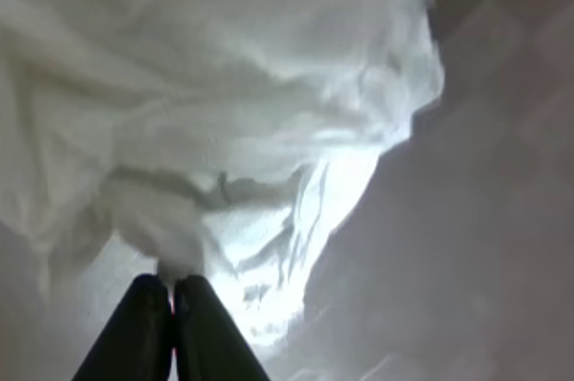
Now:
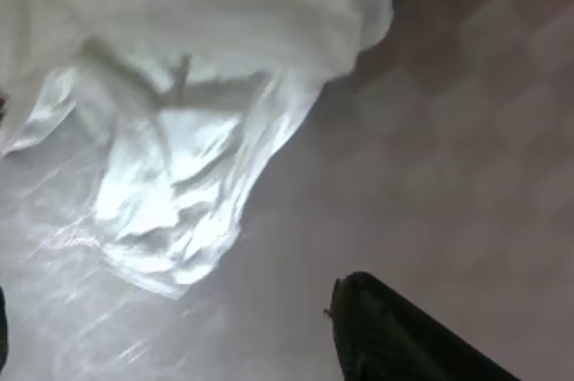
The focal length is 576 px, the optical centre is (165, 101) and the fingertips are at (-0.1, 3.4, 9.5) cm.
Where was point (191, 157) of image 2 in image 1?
[245, 247]
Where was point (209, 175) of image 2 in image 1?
[267, 257]
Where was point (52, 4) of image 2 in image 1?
[61, 150]
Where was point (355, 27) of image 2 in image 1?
[401, 92]
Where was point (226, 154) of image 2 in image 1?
[281, 239]
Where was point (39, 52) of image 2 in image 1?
[56, 206]
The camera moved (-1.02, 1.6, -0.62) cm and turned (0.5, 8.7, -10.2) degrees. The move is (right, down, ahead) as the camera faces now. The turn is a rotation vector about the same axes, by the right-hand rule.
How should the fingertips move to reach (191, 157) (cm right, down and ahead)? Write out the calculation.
Match in image 1: (245, 247)
Lens distortion: small
Without the rotation = (245, 247) rotated by (-0.5, -8.7, 10.2) degrees = (130, 256)
Parallax in y = 256 - 157 = 99 px
Pixels from centre = 256 - 101 = 155 px
Depth = (focal length * move down - pixels from centre * move ahead) / parallax = (576 * 1.6 - 155 * (-0.62)) / 99 = (921.6 - (-96.1)) / 99 = 1017.7 / 99 = 10.3 cm
Right of the camera = (x - centre x) * depth / focal length = (191 - 165) * 10.3 / 576 = 0.5 cm
Down from the camera = (y - centre y) * depth / focal length = (157 - 101) * 10.3 / 576 = 1.0 cm
Offset = (right, down, depth) - fingertips = (0.5, 1.0, 10.3) - (-0.1, 3.4, 9.5) = (0.6, -2.4, 0.8) cm
If I closed now, would that point be between the fingertips? no
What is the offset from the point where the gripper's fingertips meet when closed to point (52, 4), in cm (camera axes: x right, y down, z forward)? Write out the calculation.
Match in image 1: (61, 150)
Lens distortion: small
Without the rotation = (61, 150) rotated by (-0.5, -8.7, 10.2) degrees = (-40, 129)
Parallax in y = 129 - 4 = 125 px
Pixels from centre = 129 - 101 = 28 px
Depth = (focal length * move down - pixels from centre * move ahead) / parallax = (576 * 1.6 - 28 * (-0.62)) / 125 = (921.6 - (-17.36)) / 125 = 938.96 / 125 = 7.5 cm
Right of the camera = (x - centre x) * depth / focal length = (52 - 165) * 7.5 / 576 = -1.5 cm
Down from the camera = (y - centre y) * depth / focal length = (4 - 101) * 7.5 / 576 = -1.3 cm
Offset = (right, down, depth) - fingertips = (-1.5, -1.3, 7.5) - (-0.1, 3.4, 9.5) = (-1.4, -4.7, -2.0) cm
If I closed now, would that point be between the fingertips? no
